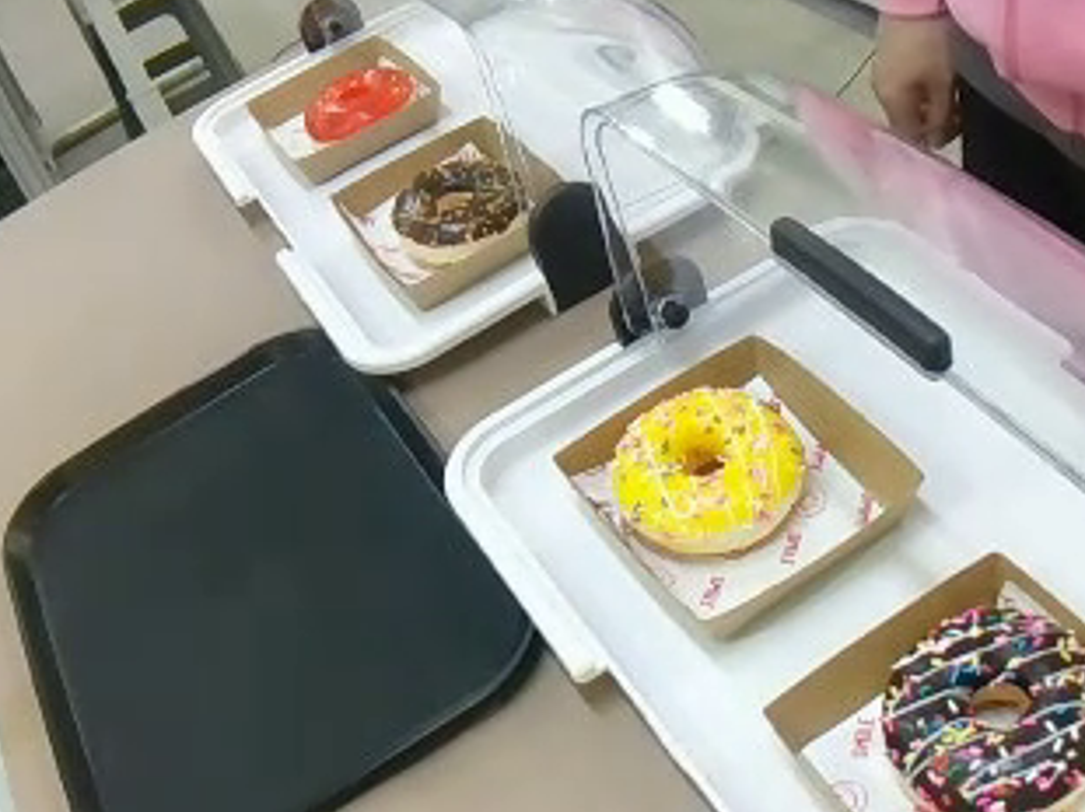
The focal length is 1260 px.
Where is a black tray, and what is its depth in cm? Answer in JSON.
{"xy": [264, 614], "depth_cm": 65.8}
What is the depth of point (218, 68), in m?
2.414
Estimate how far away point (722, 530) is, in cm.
58.8
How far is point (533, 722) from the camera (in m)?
0.574
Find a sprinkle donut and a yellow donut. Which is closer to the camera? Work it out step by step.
Sprinkle donut: at (1002, 701), depth ≈ 47.7 cm
Yellow donut: at (705, 474), depth ≈ 61.6 cm
Comparison: 47.7 < 61.6
Answer: sprinkle donut
